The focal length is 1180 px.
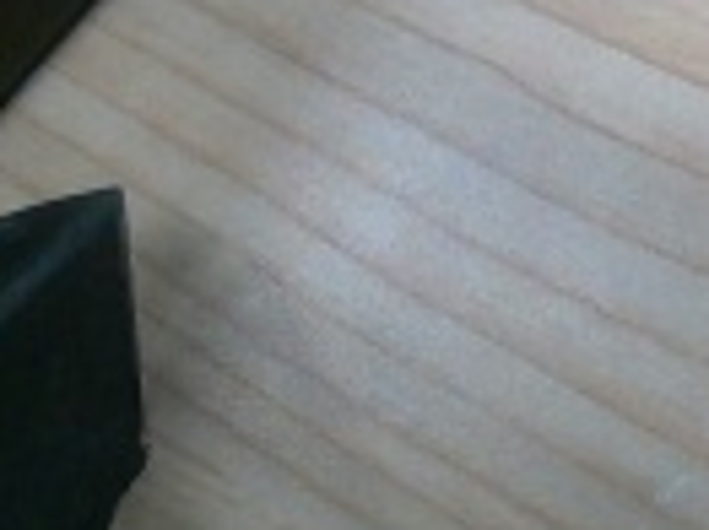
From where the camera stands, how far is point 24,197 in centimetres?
11.8

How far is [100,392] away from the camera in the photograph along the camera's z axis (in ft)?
0.29

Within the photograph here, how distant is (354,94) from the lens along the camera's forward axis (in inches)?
4.67

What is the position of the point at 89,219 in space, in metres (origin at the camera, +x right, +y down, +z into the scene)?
(-0.019, -0.003, 0.087)

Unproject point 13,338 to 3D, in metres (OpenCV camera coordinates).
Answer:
(-0.021, 0.004, 0.075)

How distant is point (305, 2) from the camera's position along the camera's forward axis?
12.4 cm

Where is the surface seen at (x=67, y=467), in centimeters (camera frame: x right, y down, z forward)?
(-1.9, 1.4, 8.3)

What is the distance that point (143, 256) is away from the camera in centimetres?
11.4

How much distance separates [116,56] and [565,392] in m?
0.06

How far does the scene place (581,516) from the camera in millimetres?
98

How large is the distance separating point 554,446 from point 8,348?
1.89 inches

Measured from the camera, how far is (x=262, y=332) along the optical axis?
0.11 meters

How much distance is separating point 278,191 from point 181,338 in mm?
17

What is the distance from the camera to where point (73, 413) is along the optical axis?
0.08 m

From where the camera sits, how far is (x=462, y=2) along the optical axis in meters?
0.12
